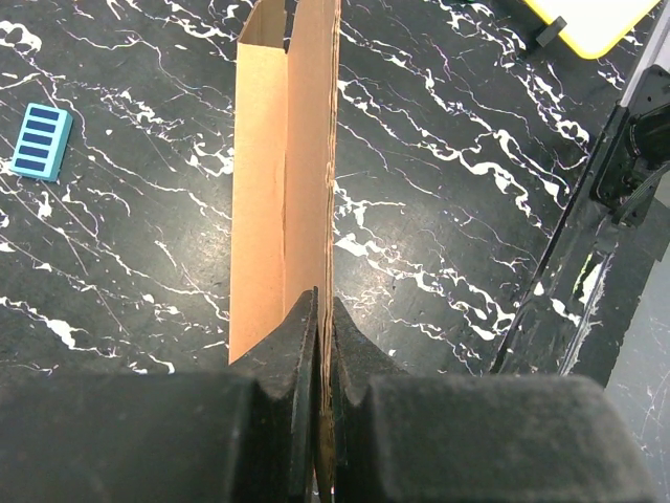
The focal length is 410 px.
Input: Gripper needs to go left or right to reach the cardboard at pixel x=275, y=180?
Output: left
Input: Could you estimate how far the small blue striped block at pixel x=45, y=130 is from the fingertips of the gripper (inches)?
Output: 12.1
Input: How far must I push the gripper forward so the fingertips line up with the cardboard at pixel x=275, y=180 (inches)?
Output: 4.0
